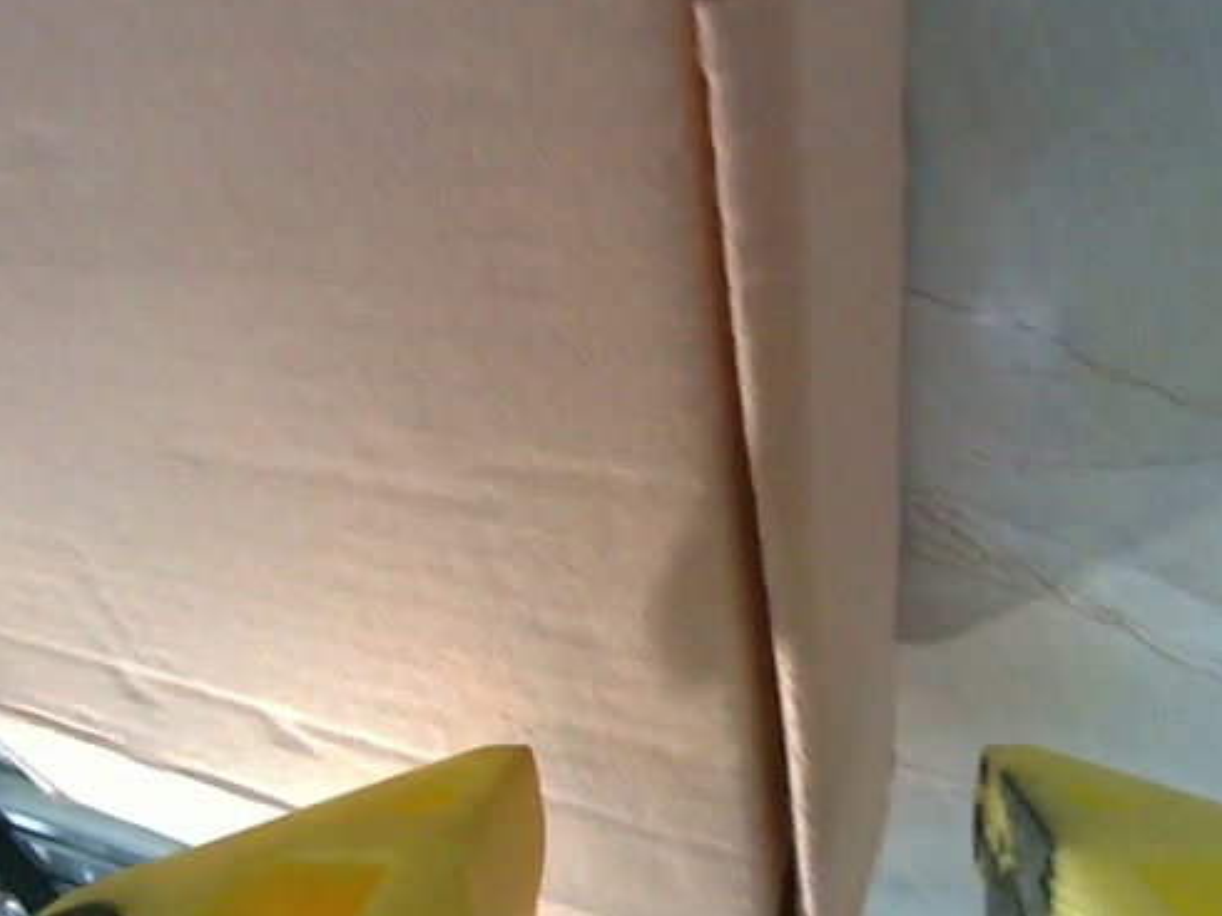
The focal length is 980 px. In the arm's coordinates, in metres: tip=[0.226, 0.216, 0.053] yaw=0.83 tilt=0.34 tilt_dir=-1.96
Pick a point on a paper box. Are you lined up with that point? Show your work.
Paper box: pixel (429, 250)
Spot straight below the gripper: (801, 677)
Gap right in the picture ≈ -0.043 m
Gap up in the picture ≈ 0.042 m
Picture right, in the arm's axes = (cos(yaw), sin(yaw)) = (cos(0.83), sin(0.83)) = (0.675, 0.738)
Picture up, in the arm's axes = (-sin(yaw), cos(yaw)) = (-0.738, 0.675)
Move = gap right * picture right + gap up * picture up = -0.043 * (0.675, 0.738) + 0.042 * (-0.738, 0.675) = (-0.060, -0.003) m
Goal = tip + move = (0.226, 0.216) + (-0.060, -0.003) = (0.166, 0.213) m
Length of the move = sqrt((-0.060)^2 + (-0.003)^2) = 0.060 m
Lined up (within 0.02 m)? 0.060 >= 0.02, so no
